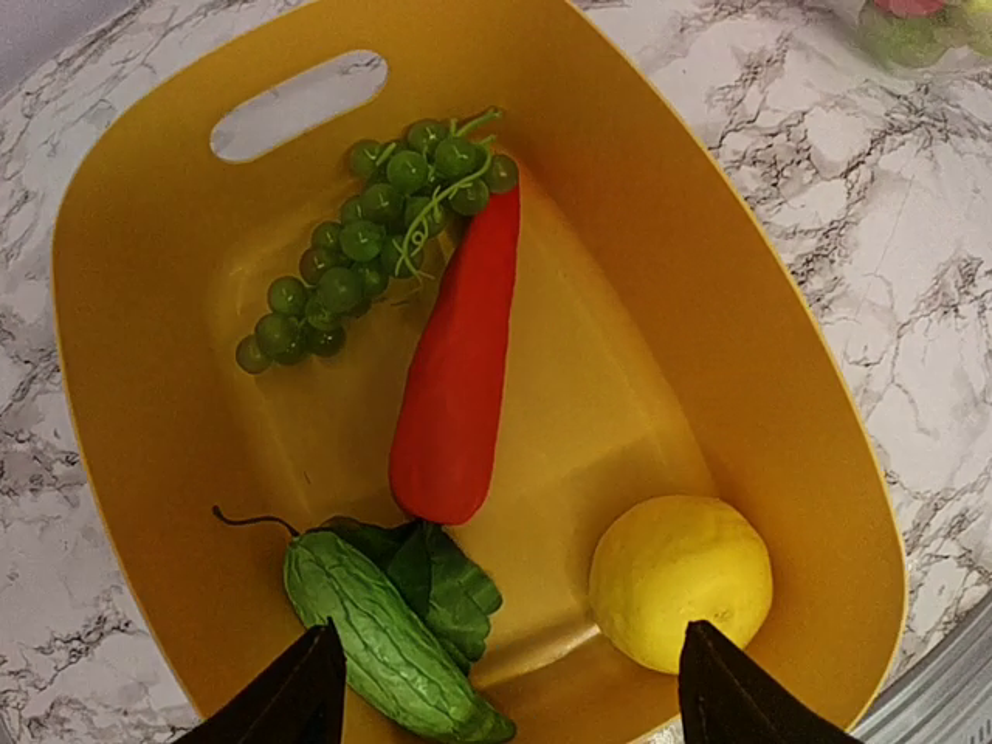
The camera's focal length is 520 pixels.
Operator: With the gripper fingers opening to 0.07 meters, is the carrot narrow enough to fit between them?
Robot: yep
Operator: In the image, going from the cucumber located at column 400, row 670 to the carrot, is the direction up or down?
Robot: up
